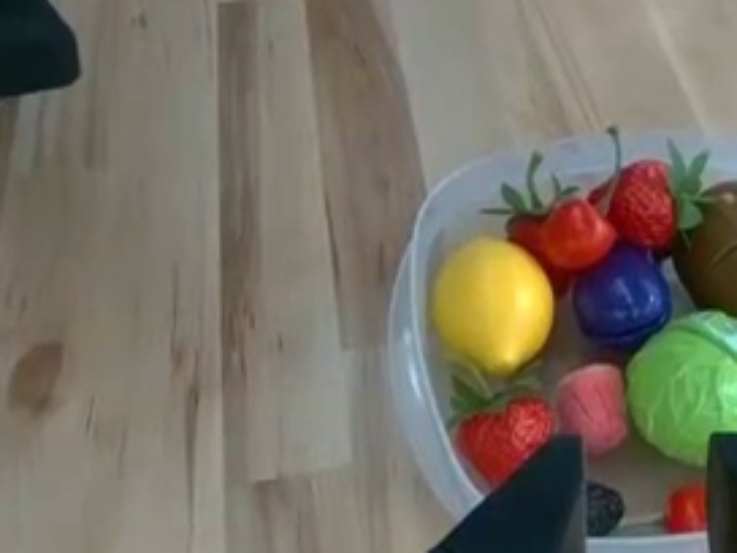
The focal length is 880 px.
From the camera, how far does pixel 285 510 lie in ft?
1.004

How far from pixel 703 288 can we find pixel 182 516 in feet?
0.642

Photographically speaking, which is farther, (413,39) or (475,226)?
(413,39)

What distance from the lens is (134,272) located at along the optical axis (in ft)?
1.249

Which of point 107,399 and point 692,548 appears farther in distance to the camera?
point 107,399

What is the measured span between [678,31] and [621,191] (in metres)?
0.185

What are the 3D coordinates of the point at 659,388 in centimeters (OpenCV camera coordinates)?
(9.5, 3.7, 27.6)

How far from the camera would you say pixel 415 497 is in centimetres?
30.4

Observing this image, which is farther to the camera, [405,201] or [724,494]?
[405,201]

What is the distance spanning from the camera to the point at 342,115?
1.416ft

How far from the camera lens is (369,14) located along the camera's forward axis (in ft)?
1.576

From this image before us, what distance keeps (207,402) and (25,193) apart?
0.139 meters

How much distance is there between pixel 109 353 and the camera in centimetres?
35.6

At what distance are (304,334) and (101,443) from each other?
7.9 centimetres

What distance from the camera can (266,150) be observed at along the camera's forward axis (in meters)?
0.420

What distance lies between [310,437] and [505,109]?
19.1 centimetres

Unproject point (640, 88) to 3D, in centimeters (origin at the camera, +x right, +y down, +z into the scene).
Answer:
(13.5, -9.5, 42.8)

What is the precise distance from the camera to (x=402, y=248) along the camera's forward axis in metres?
0.375

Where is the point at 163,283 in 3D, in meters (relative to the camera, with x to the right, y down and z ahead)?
(-0.078, 0.003, 0.375)

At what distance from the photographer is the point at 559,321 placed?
338 millimetres

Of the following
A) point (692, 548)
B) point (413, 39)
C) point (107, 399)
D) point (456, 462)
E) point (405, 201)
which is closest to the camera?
point (692, 548)

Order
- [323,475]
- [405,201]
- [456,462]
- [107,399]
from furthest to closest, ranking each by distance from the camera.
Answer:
[405,201]
[107,399]
[323,475]
[456,462]

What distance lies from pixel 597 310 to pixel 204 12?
28.7cm
